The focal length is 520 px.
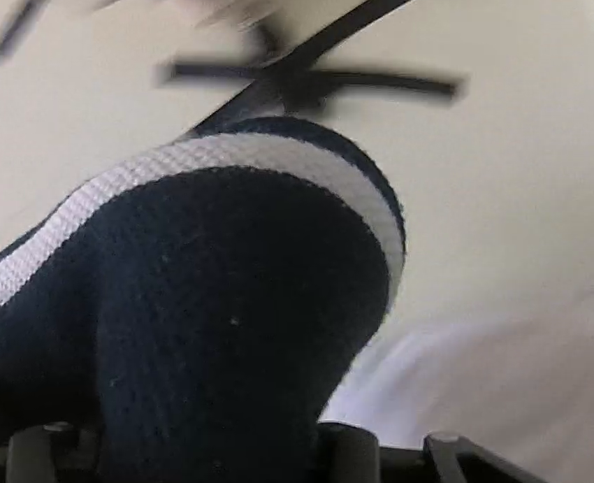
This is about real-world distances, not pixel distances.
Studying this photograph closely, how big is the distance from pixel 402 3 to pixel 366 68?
0.152 ft

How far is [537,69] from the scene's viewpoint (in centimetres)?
26.8

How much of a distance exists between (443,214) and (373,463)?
0.23m

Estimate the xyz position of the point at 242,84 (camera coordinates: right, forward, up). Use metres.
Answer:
(-0.030, 0.305, 0.095)

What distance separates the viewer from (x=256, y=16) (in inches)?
11.77

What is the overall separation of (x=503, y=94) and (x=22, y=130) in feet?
1.06

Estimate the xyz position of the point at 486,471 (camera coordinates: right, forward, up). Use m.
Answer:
(0.036, 0.083, -0.040)

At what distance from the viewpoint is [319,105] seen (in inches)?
11.78

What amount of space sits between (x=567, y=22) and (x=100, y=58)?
29.7cm

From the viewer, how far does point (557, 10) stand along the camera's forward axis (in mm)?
261

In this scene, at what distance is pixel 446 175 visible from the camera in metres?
0.29

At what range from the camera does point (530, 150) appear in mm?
274

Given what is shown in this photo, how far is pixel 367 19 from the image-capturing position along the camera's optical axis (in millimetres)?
285

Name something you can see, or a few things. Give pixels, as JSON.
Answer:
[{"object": "garment", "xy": [191, 307]}]

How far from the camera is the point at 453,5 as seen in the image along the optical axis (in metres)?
0.27
